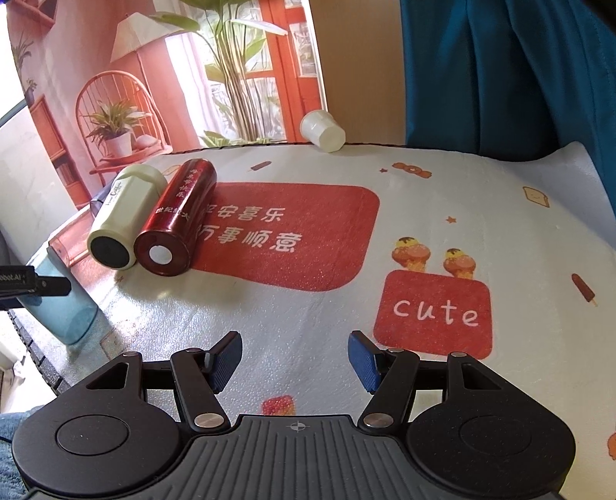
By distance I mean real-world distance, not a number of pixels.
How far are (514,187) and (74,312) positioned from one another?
0.554 meters

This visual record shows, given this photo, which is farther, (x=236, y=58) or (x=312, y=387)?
(x=236, y=58)

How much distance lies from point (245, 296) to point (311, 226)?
0.109 m

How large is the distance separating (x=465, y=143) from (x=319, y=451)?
1.648 feet

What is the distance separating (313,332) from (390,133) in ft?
1.460

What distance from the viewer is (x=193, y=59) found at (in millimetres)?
573

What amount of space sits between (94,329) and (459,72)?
57.2 cm

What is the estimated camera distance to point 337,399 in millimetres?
171

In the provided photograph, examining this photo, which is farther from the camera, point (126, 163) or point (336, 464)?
point (126, 163)

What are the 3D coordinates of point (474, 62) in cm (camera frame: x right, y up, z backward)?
(24.2, 28.4, -26.2)

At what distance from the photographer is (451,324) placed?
0.192 meters

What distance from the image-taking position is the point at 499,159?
370mm

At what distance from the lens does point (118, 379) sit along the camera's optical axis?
2.91 inches

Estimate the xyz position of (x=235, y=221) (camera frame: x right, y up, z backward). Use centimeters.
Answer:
(-7.9, 5.7, -34.2)

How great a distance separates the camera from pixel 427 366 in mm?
85

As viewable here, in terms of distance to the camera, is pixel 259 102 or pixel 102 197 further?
pixel 259 102

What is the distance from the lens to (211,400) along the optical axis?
65 millimetres

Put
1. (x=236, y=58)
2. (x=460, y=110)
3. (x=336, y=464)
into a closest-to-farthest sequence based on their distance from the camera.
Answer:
(x=336, y=464)
(x=460, y=110)
(x=236, y=58)

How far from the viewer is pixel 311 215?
0.321 m

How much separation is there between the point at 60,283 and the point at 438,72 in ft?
1.751

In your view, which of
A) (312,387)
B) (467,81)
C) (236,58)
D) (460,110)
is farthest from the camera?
(236,58)

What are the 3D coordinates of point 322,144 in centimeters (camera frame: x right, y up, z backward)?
(3.8, 20.1, -43.2)

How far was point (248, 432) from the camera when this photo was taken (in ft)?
0.176
